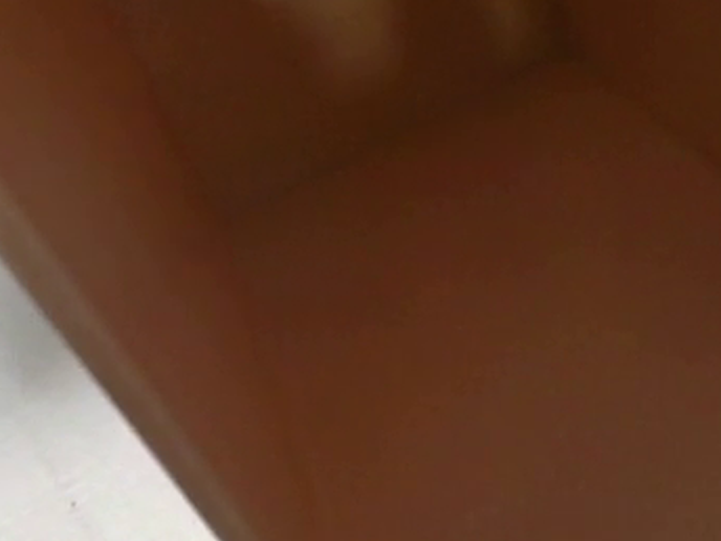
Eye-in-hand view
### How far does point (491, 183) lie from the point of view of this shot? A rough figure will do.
131mm.

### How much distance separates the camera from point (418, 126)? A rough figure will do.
145mm.

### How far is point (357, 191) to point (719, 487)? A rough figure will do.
68mm.

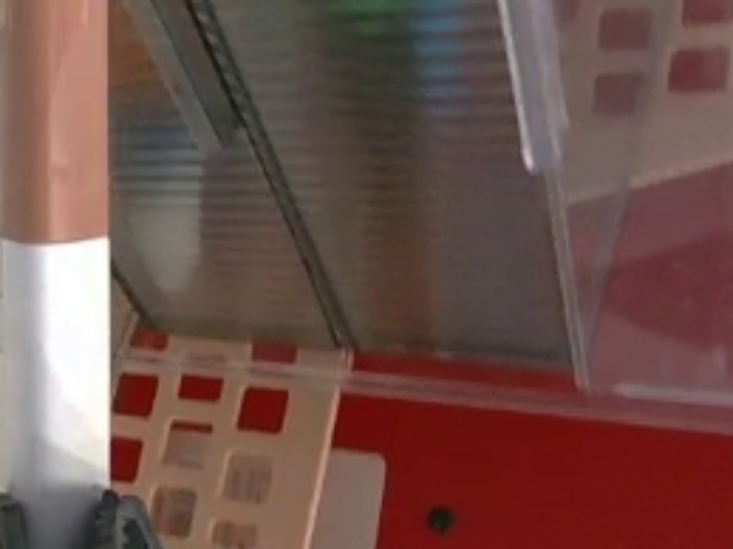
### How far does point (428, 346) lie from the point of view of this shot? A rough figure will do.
277mm.

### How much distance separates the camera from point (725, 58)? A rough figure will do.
359mm.

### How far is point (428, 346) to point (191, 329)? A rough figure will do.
59mm.

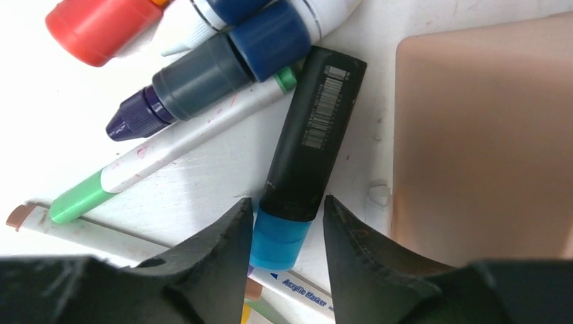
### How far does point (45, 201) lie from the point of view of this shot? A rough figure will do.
143mm.

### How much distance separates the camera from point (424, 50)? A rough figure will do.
109mm.

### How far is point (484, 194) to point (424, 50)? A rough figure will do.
56mm.

